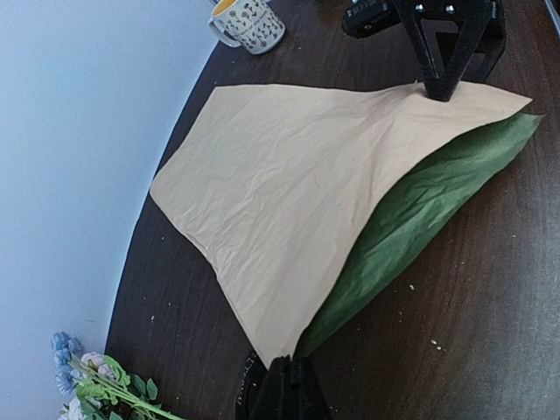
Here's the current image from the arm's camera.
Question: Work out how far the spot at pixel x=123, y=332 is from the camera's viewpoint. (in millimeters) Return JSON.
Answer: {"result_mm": 481}

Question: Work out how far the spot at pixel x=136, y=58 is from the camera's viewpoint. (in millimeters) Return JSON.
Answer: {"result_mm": 540}

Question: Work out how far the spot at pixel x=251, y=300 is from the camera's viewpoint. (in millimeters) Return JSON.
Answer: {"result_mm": 305}

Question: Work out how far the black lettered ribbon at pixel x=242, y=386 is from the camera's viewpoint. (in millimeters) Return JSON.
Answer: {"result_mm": 277}

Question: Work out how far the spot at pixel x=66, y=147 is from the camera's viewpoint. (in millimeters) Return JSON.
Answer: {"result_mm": 460}

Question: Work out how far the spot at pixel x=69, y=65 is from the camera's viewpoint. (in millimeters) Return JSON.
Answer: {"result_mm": 431}

